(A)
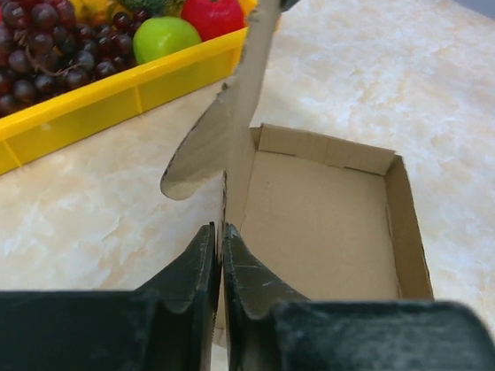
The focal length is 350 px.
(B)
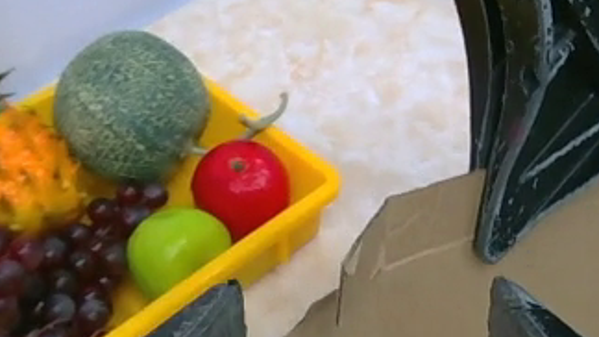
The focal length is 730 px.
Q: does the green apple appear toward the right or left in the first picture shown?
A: left
